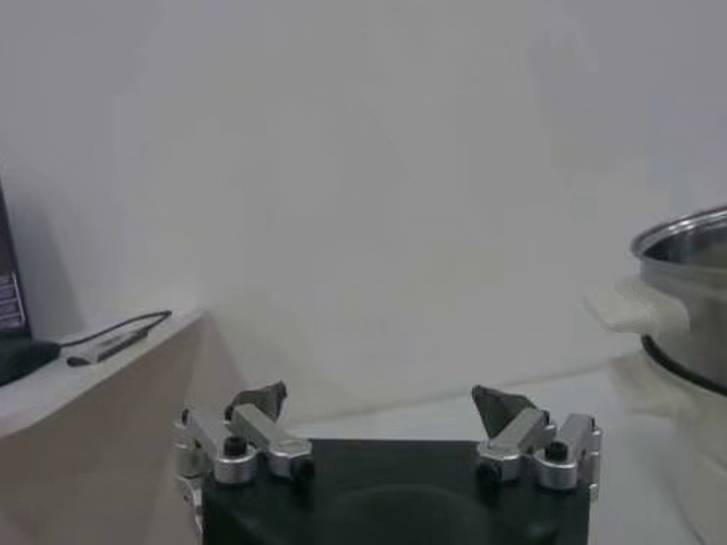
Q1. I want to know how far point column 342, row 264 is from the camera.
a. 67.7 cm
b. 31.9 cm
c. 15.0 cm
d. 7.1 cm
A1. a.

Q2. If you stretched a string from point column 630, row 505 straight to point column 225, row 31, how long would it be?
a. 152.1 cm
b. 70.1 cm
c. 32.3 cm
A2. b.

Q3. Give an estimate of the distance between point column 92, row 274 and point column 249, row 267.
a. 24.8 cm
b. 42.7 cm
A3. a.

Q4. Please compute the straight-line distance between point column 342, row 264 and point column 390, row 62.
a. 39.6 cm
b. 12.6 cm
c. 27.0 cm
d. 18.4 cm
A4. c.

Q5. How far away from the viewer does point column 390, row 62 sit?
a. 40.5 cm
b. 26.2 cm
c. 62.5 cm
A5. c.

Q6. Camera distance of point column 630, row 505?
a. 27.6 cm
b. 40.8 cm
A6. b.

